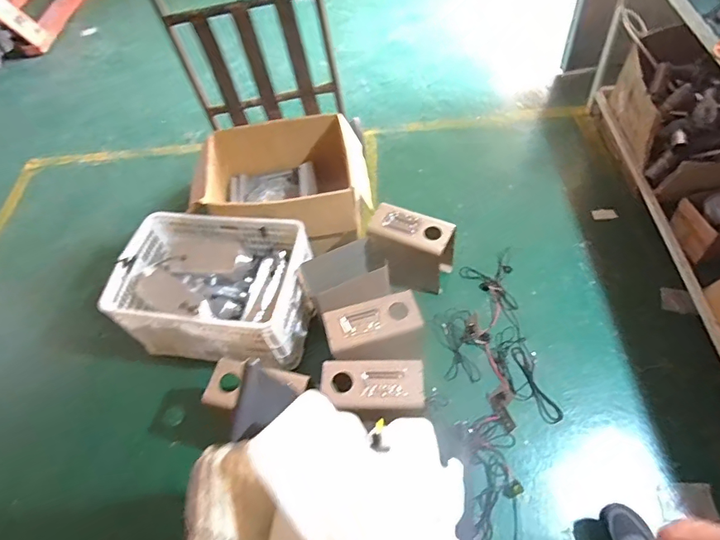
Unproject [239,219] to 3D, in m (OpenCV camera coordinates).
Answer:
(-0.441, -0.183, 1.682)

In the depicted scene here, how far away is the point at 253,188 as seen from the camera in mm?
1958

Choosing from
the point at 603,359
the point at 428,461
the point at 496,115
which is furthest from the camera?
the point at 496,115

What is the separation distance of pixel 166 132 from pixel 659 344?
2563 mm

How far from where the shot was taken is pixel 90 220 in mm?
2140

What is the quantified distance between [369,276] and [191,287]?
61.6cm

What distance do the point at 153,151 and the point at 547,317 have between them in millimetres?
2008

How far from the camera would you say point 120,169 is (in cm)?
225.9

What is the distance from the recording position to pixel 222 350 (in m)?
1.54

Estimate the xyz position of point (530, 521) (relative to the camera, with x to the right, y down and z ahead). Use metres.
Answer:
(0.460, 0.680, 1.243)

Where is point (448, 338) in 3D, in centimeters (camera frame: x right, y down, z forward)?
(30.7, 23.6, 158.6)

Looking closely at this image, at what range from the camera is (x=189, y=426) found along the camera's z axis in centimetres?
151.3

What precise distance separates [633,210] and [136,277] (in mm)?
1938

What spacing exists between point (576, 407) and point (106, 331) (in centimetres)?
199.3

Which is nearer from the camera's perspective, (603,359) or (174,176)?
(603,359)

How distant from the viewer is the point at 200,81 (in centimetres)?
167.9

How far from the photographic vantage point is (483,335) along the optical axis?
156.6 cm

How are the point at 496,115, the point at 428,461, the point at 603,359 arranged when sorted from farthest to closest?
the point at 496,115 → the point at 603,359 → the point at 428,461

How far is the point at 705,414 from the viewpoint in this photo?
1457mm

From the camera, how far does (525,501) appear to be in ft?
4.17

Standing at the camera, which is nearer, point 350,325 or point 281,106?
point 350,325

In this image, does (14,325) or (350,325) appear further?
(14,325)

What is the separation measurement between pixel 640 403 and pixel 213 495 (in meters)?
1.30
